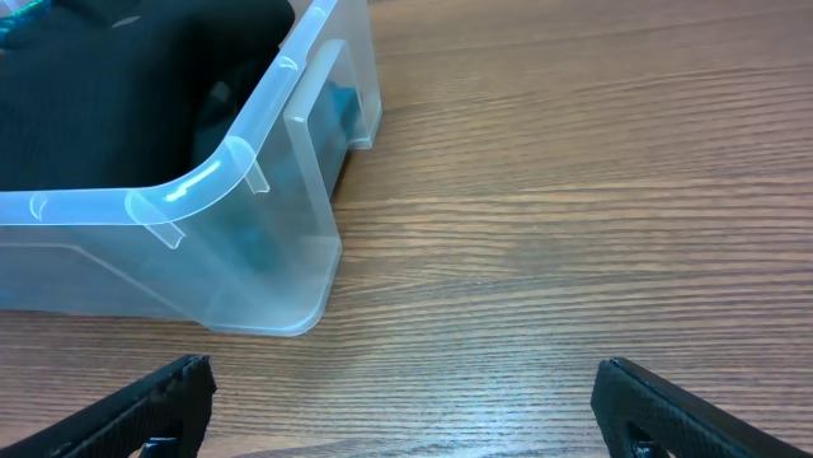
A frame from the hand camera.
gripper to the black cloth at 114,88 move?? left right up down fwd back
Use a full sentence.
=> Relative to the gripper's fingertips, the black cloth at 114,88 is positioned 6.1 inches to the left, 1.9 inches up and 6.1 inches forward.
